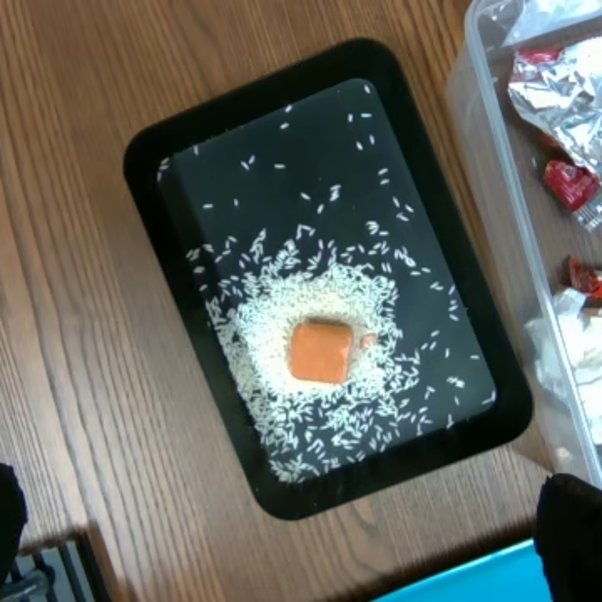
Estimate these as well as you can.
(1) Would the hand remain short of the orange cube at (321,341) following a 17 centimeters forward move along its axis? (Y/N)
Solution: Y.
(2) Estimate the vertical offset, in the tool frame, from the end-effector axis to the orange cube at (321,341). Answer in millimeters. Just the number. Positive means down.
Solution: 107
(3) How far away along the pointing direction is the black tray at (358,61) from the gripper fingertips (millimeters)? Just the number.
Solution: 331
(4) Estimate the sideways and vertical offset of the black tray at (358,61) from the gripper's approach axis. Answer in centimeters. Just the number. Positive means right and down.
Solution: [5.3, -5.8]
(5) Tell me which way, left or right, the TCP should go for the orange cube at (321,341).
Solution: right
